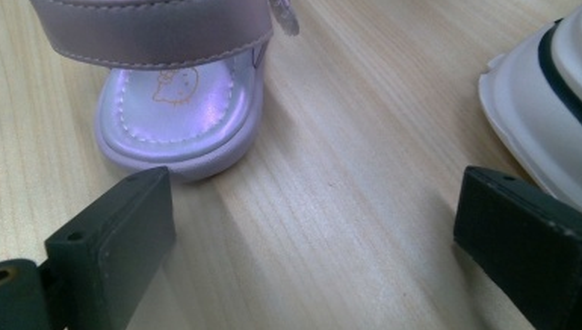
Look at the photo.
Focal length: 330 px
measured depth of the surface at [23, 37] (metres): 0.140
the surface at [278, 123] → the surface at [52, 53] length (metres): 0.102
farther from lens, the surface at [551, 132] or the surface at [52, 53]: surface at [52, 53]
which farther the surface at [278, 123] or the surface at [384, 11]: surface at [384, 11]
sensor-to-surface at [466, 84] distance (metres): 0.128
lens-to-surface at [209, 229] distance (metres): 0.100
est. distance the surface at [23, 37] to the surface at [209, 229] (metres): 0.125
true distance the surface at [466, 84] to the surface at [384, 11] (metres): 0.050
